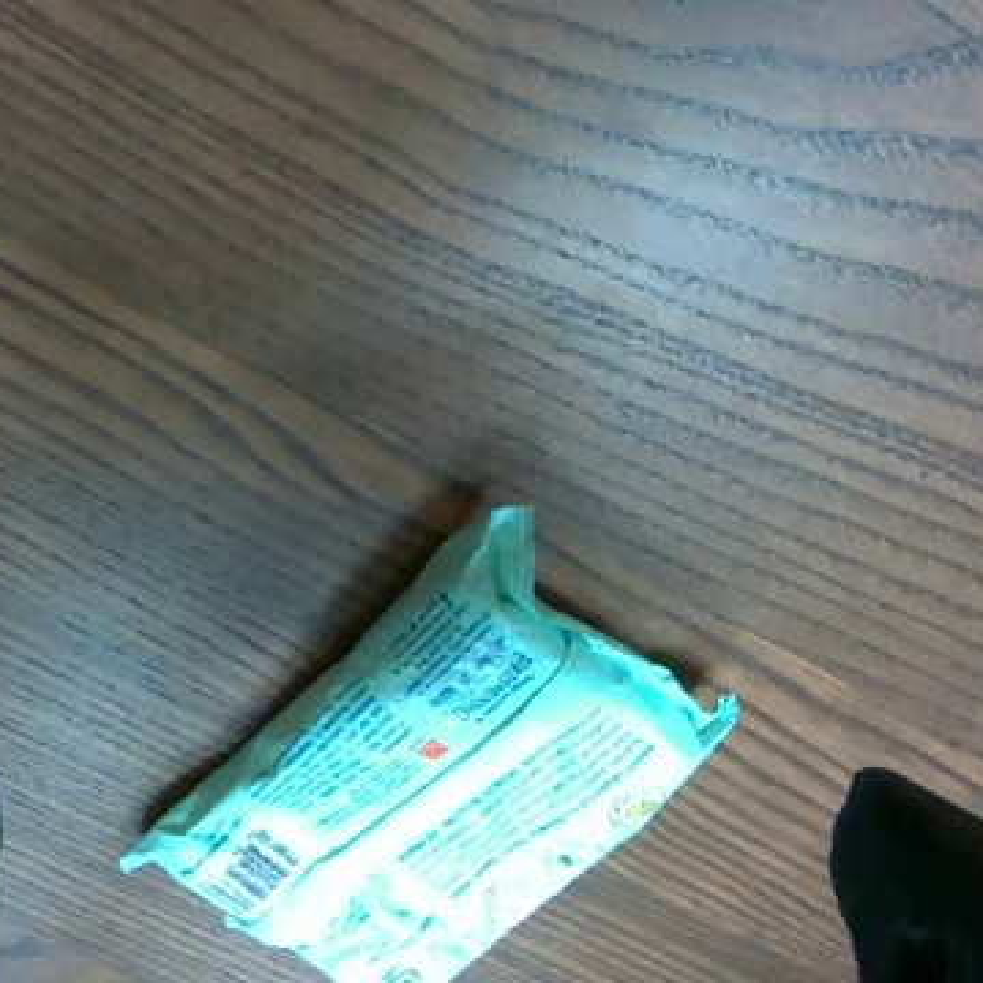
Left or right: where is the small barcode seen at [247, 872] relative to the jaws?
left

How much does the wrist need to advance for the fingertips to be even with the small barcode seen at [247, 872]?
70 millimetres

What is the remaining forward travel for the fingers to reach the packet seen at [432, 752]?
69 millimetres

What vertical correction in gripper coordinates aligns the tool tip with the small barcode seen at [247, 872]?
down by 92 millimetres

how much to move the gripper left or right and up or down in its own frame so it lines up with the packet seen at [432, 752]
right by 6 millimetres, then down by 56 millimetres

